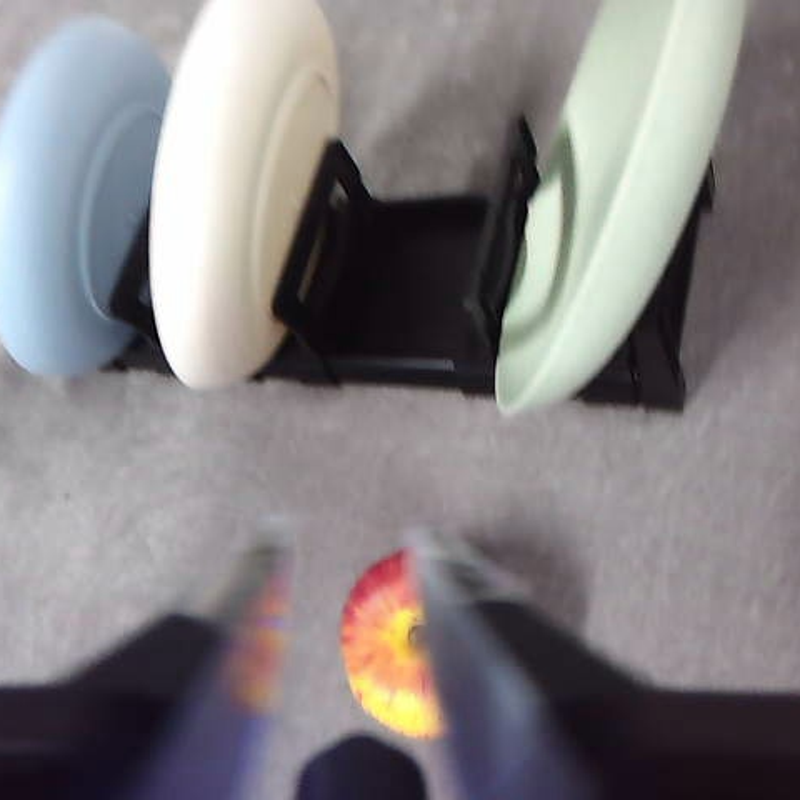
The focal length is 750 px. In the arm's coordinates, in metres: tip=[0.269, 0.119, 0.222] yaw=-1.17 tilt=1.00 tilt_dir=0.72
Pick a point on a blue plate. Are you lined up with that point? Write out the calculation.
Blue plate: at (72, 157)
Where the gripper would land if lowered vertically: (578, 720)
Offset right in the image ≈ -0.169 m
Offset up in the image ≈ 0.234 m
Image right, in the arm's axes = (cos(yaw), sin(yaw)) = (cos(-1.17), sin(-1.17)) = (0.390, -0.921)
Image up, in the arm's axes = (-sin(yaw), cos(yaw)) = (0.921, 0.390)
Move = offset right · image right + offset up · image up = -0.169 · (0.390, -0.921) + 0.234 · (0.921, 0.390) = (0.150, 0.247) m
Goal = tip + move = (0.269, 0.119) + (0.150, 0.247) = (0.419, 0.366) m
Length of the move = √(0.150² + 0.247²) = 0.289 m
Lined up (within 0.02 m)? 0.289 ≥ 0.02, so no
